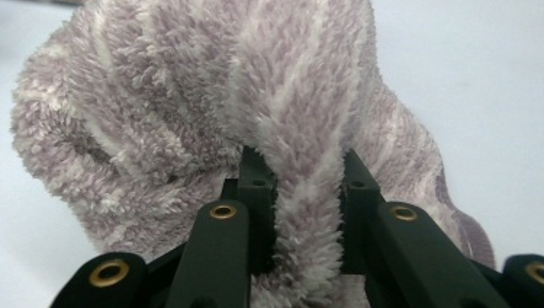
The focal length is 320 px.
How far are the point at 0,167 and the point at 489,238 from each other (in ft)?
0.782

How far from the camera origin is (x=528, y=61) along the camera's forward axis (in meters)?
0.192

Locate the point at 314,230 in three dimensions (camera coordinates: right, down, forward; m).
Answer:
(0.010, 0.018, 0.077)

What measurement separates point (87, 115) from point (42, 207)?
3.36 inches

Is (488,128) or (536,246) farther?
(488,128)

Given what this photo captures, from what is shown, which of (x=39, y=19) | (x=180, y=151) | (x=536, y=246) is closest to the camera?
(x=180, y=151)

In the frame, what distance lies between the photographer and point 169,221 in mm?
101

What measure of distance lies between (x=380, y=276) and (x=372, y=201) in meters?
0.017

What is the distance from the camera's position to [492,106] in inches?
6.80

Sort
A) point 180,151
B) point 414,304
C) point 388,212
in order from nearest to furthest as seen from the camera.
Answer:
point 414,304, point 388,212, point 180,151

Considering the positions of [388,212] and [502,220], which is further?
[502,220]

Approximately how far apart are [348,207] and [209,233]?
0.109ft

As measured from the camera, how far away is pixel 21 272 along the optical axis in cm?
13.2

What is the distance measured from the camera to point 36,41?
232 millimetres

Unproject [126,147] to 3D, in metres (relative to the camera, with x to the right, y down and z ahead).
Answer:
(-0.044, -0.002, 0.096)

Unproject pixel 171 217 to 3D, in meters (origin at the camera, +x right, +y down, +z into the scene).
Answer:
(-0.032, 0.020, 0.101)

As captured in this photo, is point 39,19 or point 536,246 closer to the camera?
point 536,246

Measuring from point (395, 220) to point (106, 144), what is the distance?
8.4cm

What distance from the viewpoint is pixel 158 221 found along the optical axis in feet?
0.331

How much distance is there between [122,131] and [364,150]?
0.080 m

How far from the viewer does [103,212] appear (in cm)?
9.9

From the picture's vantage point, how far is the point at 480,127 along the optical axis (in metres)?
0.165

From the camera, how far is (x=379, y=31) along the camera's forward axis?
8.51 inches
